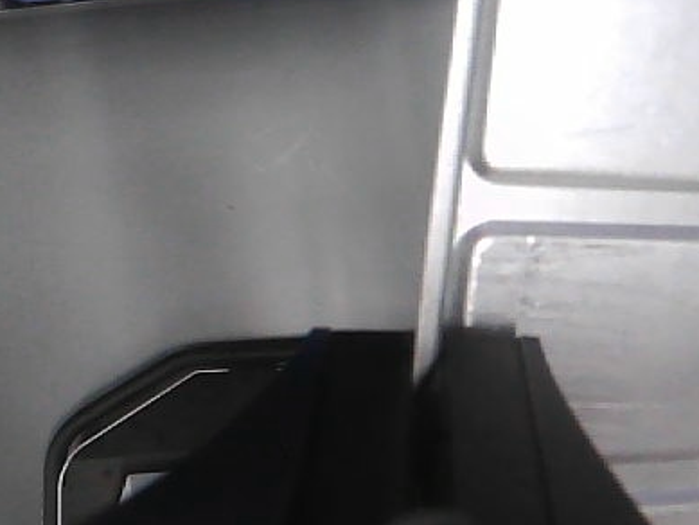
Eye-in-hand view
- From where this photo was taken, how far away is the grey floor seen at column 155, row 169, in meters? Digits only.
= 0.969
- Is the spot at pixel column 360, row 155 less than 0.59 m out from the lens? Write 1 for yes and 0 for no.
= 0
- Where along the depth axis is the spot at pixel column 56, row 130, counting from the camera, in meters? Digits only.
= 0.965
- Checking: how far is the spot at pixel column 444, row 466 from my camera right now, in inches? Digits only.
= 3.6
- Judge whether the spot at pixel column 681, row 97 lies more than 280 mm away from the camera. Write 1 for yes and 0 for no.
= 0
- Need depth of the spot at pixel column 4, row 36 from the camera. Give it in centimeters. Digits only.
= 96.1
